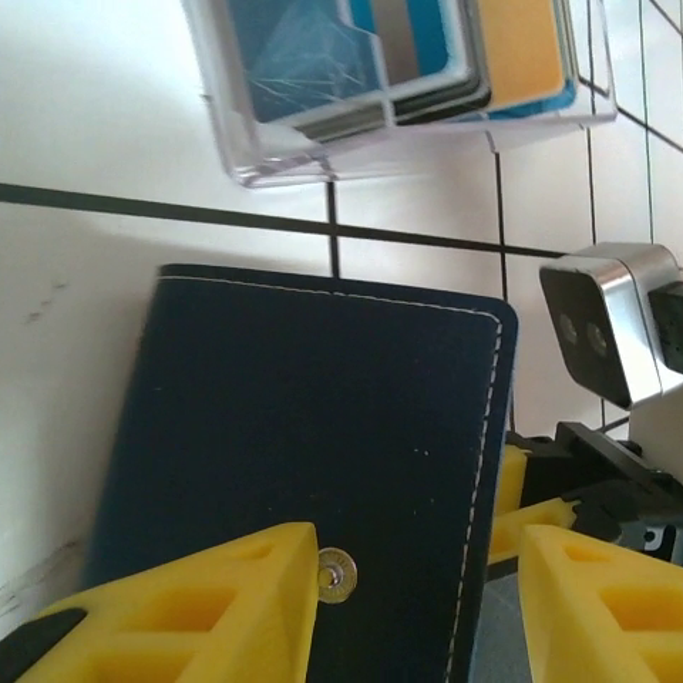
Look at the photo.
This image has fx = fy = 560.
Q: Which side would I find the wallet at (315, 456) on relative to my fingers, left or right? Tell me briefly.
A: My answer: left.
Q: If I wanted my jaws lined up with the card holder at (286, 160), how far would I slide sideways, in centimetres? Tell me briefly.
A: Should be 3.8 cm left.
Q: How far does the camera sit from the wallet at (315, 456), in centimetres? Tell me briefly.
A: Close to 10.6 cm.
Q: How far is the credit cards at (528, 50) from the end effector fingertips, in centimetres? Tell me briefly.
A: About 13.4 cm straight-line.
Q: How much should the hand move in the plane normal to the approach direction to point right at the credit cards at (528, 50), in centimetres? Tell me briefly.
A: It's 3.0 cm right and 7.6 cm up.
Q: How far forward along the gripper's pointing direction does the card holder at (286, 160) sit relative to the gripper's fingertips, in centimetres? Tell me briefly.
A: About 10.2 cm along the axis.
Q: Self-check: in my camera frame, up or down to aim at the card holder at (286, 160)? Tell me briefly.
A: Shift up.
